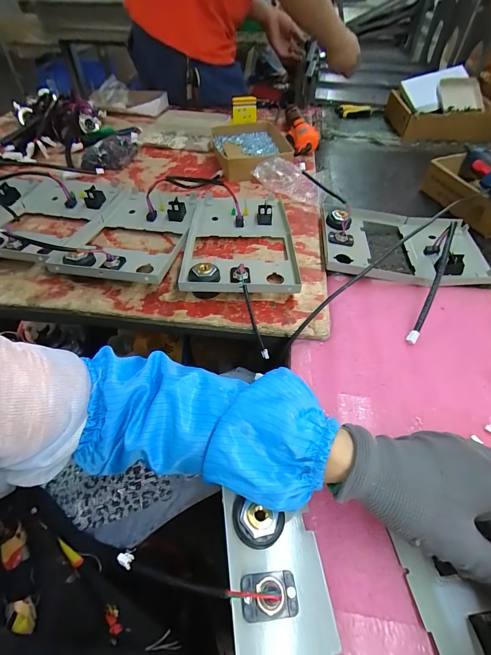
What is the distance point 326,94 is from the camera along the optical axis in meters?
1.084

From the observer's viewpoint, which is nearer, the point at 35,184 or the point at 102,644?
the point at 102,644

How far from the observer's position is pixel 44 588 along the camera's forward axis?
31.7 cm

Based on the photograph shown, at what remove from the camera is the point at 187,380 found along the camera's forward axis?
0.266 meters

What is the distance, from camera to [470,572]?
0.651ft

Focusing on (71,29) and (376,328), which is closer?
(376,328)

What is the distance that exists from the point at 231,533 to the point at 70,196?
551 mm

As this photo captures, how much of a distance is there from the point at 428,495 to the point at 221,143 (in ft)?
2.378

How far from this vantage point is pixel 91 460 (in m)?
0.262

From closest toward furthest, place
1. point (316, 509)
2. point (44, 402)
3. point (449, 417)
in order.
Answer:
point (44, 402) < point (316, 509) < point (449, 417)

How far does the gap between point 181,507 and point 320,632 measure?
0.720 feet

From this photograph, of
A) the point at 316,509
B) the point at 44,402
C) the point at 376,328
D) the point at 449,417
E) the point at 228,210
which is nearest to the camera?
the point at 44,402

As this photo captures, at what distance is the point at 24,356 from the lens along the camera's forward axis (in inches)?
8.81

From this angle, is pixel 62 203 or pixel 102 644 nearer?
pixel 102 644

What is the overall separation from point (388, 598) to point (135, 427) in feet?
0.741

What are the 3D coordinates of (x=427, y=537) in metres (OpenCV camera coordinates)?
(0.112, 0.129, 0.193)

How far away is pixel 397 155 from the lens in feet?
2.392

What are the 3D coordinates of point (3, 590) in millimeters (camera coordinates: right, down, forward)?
(-230, 250, 298)

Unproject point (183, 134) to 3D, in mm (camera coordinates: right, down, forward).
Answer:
(-144, -451, 732)

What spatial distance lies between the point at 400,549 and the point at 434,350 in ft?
0.682

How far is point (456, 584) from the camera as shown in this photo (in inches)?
8.93

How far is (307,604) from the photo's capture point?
214 mm

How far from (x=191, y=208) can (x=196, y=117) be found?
0.448 metres
